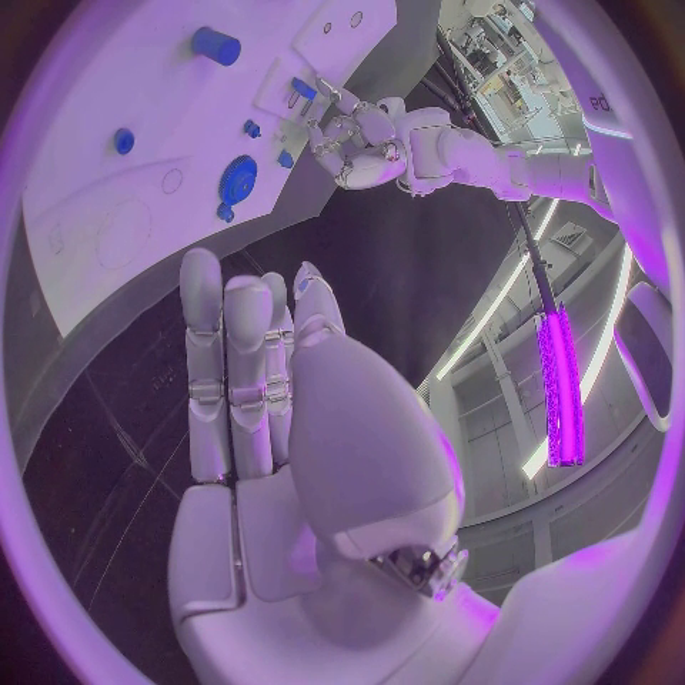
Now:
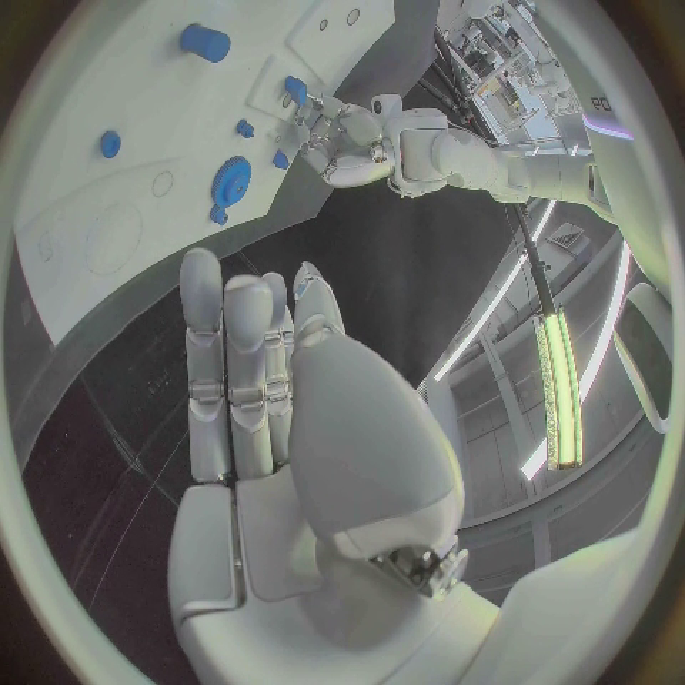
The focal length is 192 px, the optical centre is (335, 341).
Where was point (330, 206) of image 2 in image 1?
[332, 204]
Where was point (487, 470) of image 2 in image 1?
[488, 469]
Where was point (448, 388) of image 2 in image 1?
[450, 387]
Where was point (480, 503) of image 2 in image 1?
[481, 502]
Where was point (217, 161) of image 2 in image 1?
[225, 160]
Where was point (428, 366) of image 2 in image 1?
[430, 365]
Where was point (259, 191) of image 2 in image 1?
[264, 190]
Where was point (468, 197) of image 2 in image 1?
[471, 195]
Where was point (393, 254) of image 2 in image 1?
[395, 253]
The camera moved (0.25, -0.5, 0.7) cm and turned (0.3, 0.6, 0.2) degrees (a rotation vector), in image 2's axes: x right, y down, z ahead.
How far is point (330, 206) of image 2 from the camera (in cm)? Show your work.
Match in image 1: (332, 204)
Lens distortion: too large to triangulate
Depth by eye ≈ 93.8 cm
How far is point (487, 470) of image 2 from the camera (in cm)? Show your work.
Match in image 1: (488, 469)
Lens distortion: too large to triangulate
Depth by eye ≈ 185.8 cm
